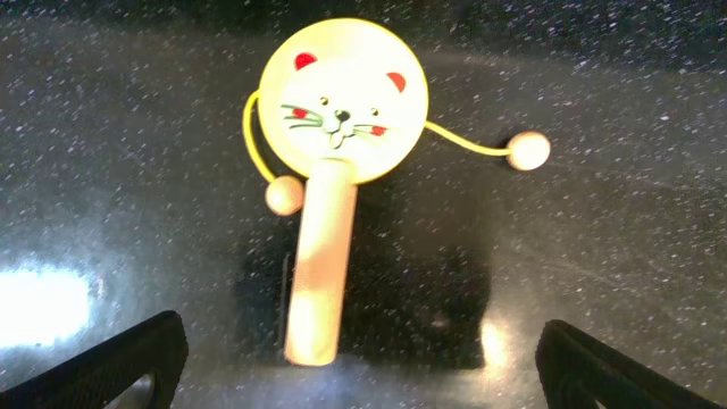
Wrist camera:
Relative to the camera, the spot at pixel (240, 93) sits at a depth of 11.8 cm.
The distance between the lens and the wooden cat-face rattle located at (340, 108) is 10.2 cm.
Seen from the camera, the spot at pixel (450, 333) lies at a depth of 12.0 cm.
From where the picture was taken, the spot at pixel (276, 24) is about 11.8 cm away.
